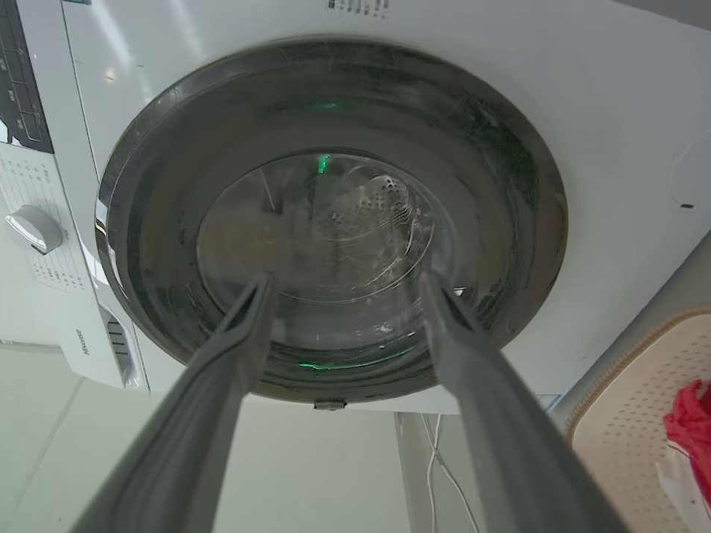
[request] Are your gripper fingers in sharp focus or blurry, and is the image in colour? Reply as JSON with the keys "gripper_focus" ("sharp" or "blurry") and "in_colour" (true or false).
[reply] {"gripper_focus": "blurry", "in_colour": true}
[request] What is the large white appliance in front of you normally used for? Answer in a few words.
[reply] Washing clothes
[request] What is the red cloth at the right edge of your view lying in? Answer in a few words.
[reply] A pale pinkish basket with holes
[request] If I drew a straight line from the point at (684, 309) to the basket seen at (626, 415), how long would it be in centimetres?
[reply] 19.9 cm.
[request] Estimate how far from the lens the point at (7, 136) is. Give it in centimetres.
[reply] 34.7 cm.
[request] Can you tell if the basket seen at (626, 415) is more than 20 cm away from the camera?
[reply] Yes.
